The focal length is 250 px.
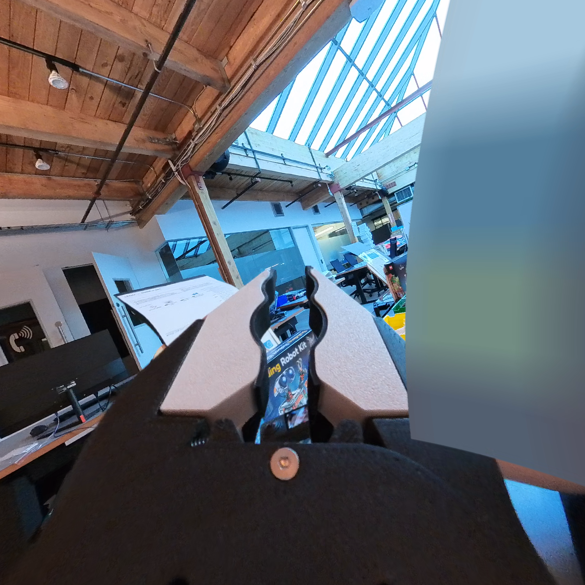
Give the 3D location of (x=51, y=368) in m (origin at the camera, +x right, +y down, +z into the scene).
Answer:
(-1.270, 0.399, 1.294)

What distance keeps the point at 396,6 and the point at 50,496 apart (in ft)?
27.02

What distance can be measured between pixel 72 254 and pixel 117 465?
16.671 ft

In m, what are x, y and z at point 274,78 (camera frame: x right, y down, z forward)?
(-0.175, -2.064, 2.367)

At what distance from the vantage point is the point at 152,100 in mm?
2767

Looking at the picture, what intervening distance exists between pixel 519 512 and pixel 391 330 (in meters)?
0.44

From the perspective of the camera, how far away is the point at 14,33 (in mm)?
1818

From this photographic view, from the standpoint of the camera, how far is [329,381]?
0.07 meters

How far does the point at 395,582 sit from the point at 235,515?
0.087 feet

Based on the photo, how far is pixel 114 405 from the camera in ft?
0.21

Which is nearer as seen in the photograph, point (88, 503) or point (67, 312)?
point (88, 503)

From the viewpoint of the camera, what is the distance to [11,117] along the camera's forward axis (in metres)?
2.18

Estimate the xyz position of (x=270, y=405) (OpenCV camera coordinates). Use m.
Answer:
(-0.047, 0.239, 0.520)

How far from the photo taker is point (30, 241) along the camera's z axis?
346.1cm

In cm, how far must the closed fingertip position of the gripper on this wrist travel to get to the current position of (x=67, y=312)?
480.4

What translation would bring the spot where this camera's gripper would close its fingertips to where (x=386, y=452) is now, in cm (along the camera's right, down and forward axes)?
(2.0, 4.8, -10.1)

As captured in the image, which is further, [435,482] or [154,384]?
[154,384]

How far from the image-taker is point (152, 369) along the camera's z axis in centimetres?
7.5

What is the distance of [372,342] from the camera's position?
84 millimetres

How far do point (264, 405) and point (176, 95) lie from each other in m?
3.80

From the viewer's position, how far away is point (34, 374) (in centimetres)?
124.7

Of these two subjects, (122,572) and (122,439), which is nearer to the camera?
(122,572)

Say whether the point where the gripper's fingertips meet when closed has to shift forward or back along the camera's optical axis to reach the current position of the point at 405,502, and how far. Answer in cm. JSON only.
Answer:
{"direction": "back", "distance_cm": 10.8}

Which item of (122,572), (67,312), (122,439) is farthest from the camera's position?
(67,312)

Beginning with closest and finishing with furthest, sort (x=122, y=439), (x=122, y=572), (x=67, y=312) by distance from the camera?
(x=122, y=572) < (x=122, y=439) < (x=67, y=312)

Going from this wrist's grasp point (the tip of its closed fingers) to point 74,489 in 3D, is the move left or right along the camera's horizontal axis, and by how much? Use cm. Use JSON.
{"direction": "left", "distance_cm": 4.4}

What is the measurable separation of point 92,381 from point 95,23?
2.40 meters
